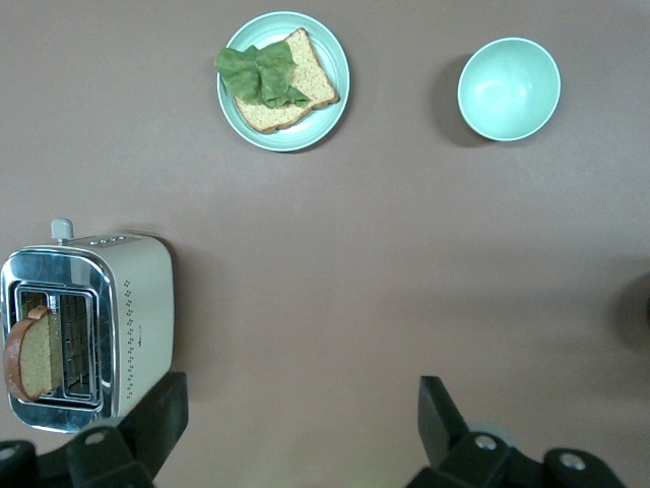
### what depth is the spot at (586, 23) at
About 0.559 m

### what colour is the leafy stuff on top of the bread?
dark green

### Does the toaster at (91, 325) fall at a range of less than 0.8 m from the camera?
Yes

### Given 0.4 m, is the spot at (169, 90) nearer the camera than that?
No

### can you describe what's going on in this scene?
a robot's dark gripper fingers reach in from the bottom over a plain greyish surface. there's a toaster with a piece of bread in it on the left, and a plate with bread and a leafy green near the top. a small round bowl sits off to the upper right.

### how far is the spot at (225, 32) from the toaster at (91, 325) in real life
About 0.465 m

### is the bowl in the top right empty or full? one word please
empty

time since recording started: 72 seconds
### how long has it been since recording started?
72 seconds

